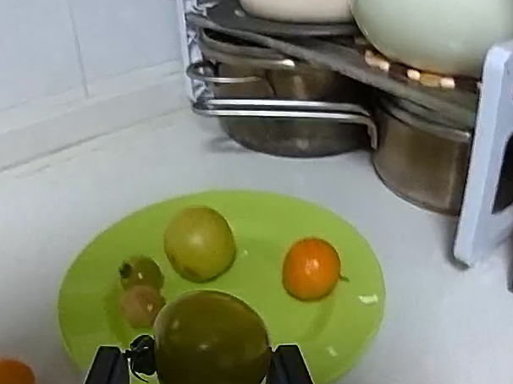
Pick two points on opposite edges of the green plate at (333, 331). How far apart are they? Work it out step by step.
Physical size ≈ 22.1 cm
Edges: (65, 276), (384, 294)
Apparent size = √((384 - 65)² + (294 - 276)²) = 320 px
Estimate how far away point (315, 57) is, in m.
0.400
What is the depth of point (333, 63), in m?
0.384
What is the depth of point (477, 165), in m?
0.294
